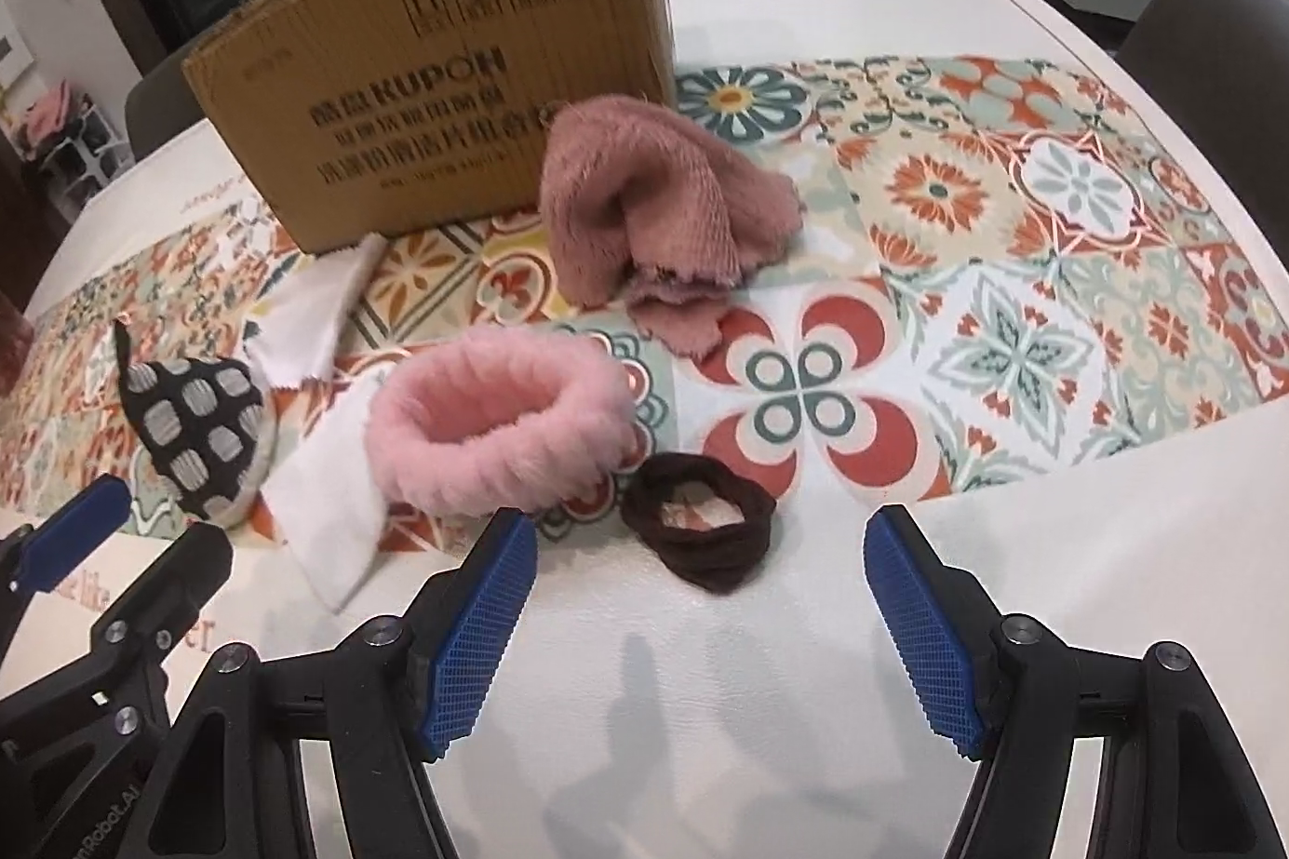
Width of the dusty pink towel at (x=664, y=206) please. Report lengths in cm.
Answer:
Roughly 8.9 centimetres.
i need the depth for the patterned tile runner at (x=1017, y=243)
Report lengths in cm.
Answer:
Roughly 23.6 centimetres.
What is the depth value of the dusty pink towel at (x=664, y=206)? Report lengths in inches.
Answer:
Roughly 8.4 inches.
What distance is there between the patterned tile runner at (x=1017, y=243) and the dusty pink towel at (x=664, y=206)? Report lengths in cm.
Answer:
Roughly 16.4 centimetres.
